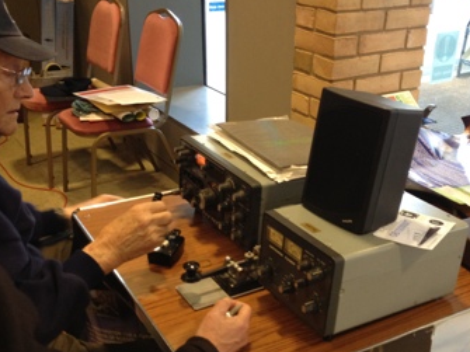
### Do you think the radio transceiver seen at x=352, y=268 or the notepad seen at x=272, y=140 is closer to the camera?
The radio transceiver.

### Do you think the black speaker or the chair backrest seen at x=159, y=52 is closer to the camera?
The black speaker.

### Can you tell how far point x=373, y=327 is from the camera?
1.77 meters.

### please estimate depth for point x=215, y=156
2.00 meters.

### What depth would a depth sensor at the camera report for point x=424, y=334?
1.79 meters.

### depth of point x=274, y=268
1.80 meters.

### What distance is there between the notepad seen at x=272, y=140 and the radio transceiver seen at x=352, y=268?
0.48 meters.

